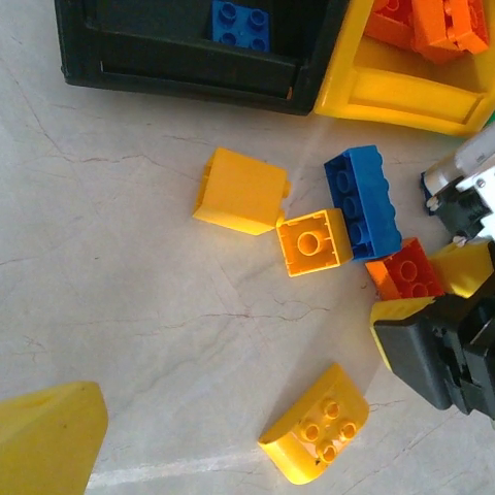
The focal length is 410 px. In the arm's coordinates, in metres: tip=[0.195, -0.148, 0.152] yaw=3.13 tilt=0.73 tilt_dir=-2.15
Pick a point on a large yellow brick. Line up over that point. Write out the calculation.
Large yellow brick: at (240, 191)
Going straight down, the gripper lands at: (193, 348)
Gap right in the picture ~ 0.013 m
Gap up in the picture ~ 0.078 m
Picture right, in the arm's axes = (cos(yaw), sin(yaw)) = (cos(3.13), sin(3.13)) = (-1.000, 0.012)
Picture up, in the arm's axes = (-sin(yaw), cos(yaw)) = (-0.012, -1.000)
Move = gap right * picture right + gap up * picture up = 0.013 * (-1.000, 0.012) + 0.078 * (-0.012, -1.000) = (-0.014, -0.078) m
New position = tip + move = (0.195, -0.148) + (-0.014, -0.078) = (0.181, -0.226) m
Distance to move = sqrt((-0.014)**2 + (-0.078)**2) = 0.079 m
Lined up before the move (within 0.02 m)? 0.079 >= 0.02, so no
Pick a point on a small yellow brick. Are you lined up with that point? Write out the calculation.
Small yellow brick: at (312, 242)
Going straight down, the gripper lands at: (193, 348)
Gap right in the picture ~ 0.060 m
Gap up in the picture ~ 0.058 m
Picture right, in the arm's axes = (cos(yaw), sin(yaw)) = (cos(3.13), sin(3.13)) = (-1.000, 0.012)
Picture up, in the arm's axes = (-sin(yaw), cos(yaw)) = (-0.012, -1.000)
Move = gap right * picture right + gap up * picture up = 0.060 * (-1.000, 0.012) + 0.058 * (-0.012, -1.000) = (-0.061, -0.057) m
New position = tip + move = (0.195, -0.148) + (-0.061, -0.057) = (0.134, -0.205) m
Distance to move = sqrt((-0.061)**2 + (-0.057)**2) = 0.083 m
Lined up (within 0.02 m)? 0.083 >= 0.02, so no
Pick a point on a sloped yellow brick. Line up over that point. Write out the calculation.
Sloped yellow brick: at (316, 424)
Going straight down, the gripper lands at: (193, 348)
Gap right in the picture ~ 0.061 m
Gap up in the picture ~ -0.041 m
Picture right, in the arm's axes = (cos(yaw), sin(yaw)) = (cos(3.13), sin(3.13)) = (-1.000, 0.012)
Picture up, in the arm's axes = (-sin(yaw), cos(yaw)) = (-0.012, -1.000)
Move = gap right * picture right + gap up * picture up = 0.061 * (-1.000, 0.012) + (-0.041) * (-0.012, -1.000) = (-0.061, 0.042) m
New position = tip + move = (0.195, -0.148) + (-0.061, 0.042) = (0.134, -0.106) m
Distance to move = sqrt((-0.061)**2 + 0.042**2) = 0.074 m
Lined up before the move (within 0.02 m)? 0.074 >= 0.02, so no
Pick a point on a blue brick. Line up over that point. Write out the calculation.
Blue brick: at (363, 202)
Going straight down, the gripper lands at: (193, 348)
Gap right in the picture ~ 0.084 m
Gap up in the picture ~ 0.080 m
Picture right, in the arm's axes = (cos(yaw), sin(yaw)) = (cos(3.13), sin(3.13)) = (-1.000, 0.012)
Picture up, in the arm's axes = (-sin(yaw), cos(yaw)) = (-0.012, -1.000)
Move = gap right * picture right + gap up * picture up = 0.084 * (-1.000, 0.012) + 0.080 * (-0.012, -1.000) = (-0.085, -0.079) m
New position = tip + move = (0.195, -0.148) + (-0.085, -0.079) = (0.110, -0.227) m
Distance to move = sqrt((-0.085)**2 + (-0.079)**2) = 0.116 m
Lined up before the move (within 0.02 m)? 0.116 >= 0.02, so no
